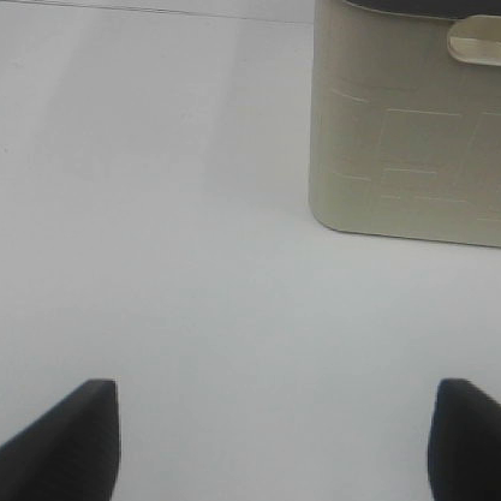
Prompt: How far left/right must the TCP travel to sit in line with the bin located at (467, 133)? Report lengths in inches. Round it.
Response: My estimate is 5 in to the right.

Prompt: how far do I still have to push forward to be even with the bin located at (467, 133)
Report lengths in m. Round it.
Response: Estimated 0.28 m.

